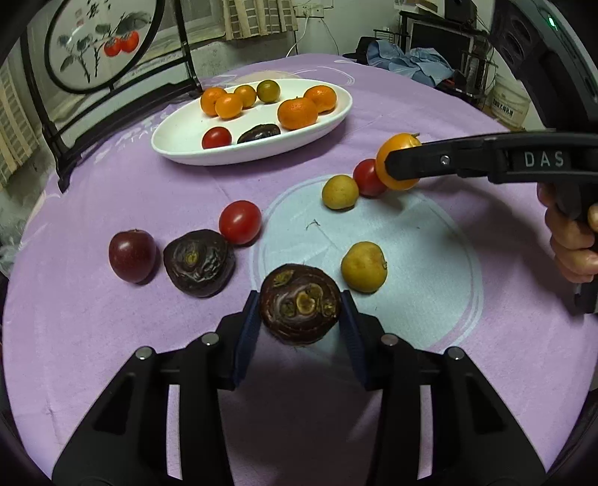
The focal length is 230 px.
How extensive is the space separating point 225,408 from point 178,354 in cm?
4.9

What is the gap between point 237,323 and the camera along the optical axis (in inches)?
3.41

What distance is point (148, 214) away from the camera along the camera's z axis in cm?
17.8

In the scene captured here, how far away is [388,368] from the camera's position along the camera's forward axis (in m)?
0.06

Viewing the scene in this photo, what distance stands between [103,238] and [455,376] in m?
0.27

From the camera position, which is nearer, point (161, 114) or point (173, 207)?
point (173, 207)

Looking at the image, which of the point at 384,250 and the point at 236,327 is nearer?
the point at 236,327

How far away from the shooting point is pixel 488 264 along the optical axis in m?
0.13

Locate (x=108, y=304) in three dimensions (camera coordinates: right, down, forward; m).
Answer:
(-0.145, 0.051, 0.124)

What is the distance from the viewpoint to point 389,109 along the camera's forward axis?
276mm

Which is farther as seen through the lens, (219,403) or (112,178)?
(112,178)

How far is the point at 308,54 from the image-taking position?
21.10 inches

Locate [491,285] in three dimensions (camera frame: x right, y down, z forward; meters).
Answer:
(0.135, 0.034, 0.117)

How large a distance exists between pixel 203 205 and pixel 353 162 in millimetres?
140

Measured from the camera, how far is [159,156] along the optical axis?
24.1 cm

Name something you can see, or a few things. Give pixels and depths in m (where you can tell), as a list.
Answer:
- black-framed round painting [96, 45]
- white oval plate [179, 131]: 0.258 m
- dark wrinkled fruit [301, 299]: 0.106 m
- yellow fruit [340, 191]: 0.155 m
- dark plum [131, 255]: 0.120 m
- red tomato [368, 177]: 0.156 m

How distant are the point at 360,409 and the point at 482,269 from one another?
0.12 meters

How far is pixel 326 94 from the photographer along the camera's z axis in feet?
0.77
